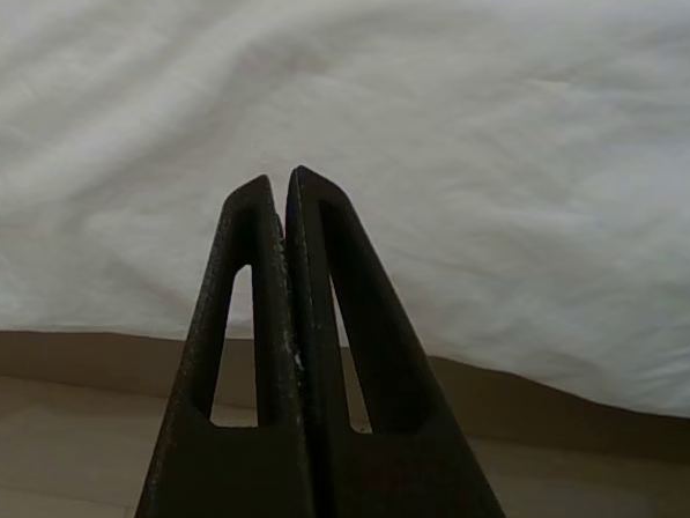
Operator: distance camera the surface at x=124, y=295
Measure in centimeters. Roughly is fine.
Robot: ~44 centimeters.
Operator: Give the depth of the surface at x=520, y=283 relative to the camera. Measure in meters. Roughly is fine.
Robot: ~0.41 meters.
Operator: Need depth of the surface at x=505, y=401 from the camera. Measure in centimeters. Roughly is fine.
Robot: ~86 centimeters.
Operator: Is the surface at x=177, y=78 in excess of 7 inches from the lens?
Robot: Yes.
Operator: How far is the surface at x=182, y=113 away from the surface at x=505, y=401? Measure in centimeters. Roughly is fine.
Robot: ~59 centimeters.
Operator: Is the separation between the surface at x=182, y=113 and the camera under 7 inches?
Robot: No.
